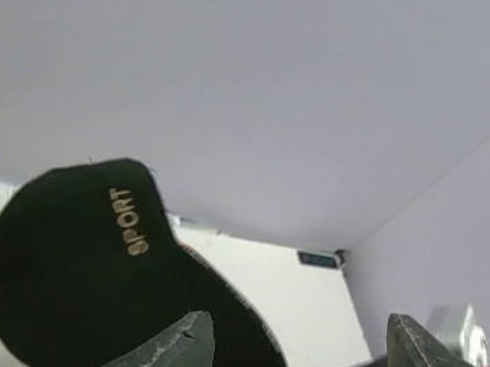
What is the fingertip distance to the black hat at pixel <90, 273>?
21.9 cm
